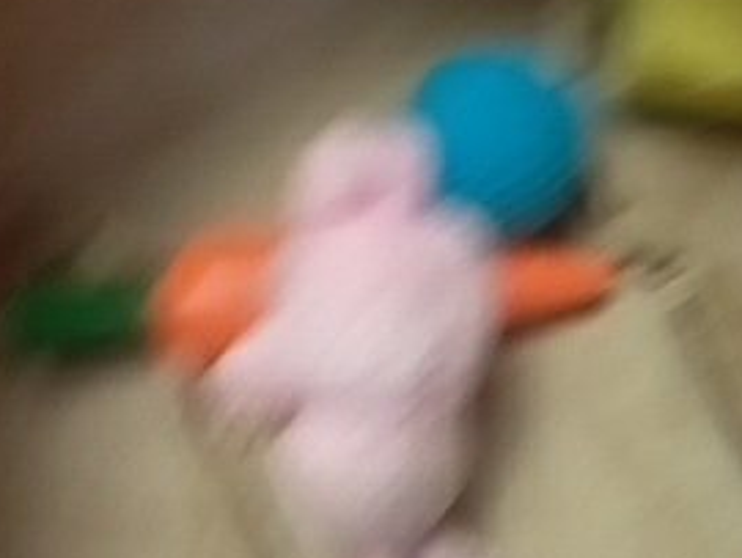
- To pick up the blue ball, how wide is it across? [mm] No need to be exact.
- 33 millimetres
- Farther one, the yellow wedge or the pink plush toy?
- the yellow wedge
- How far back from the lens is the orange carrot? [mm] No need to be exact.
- 182 millimetres
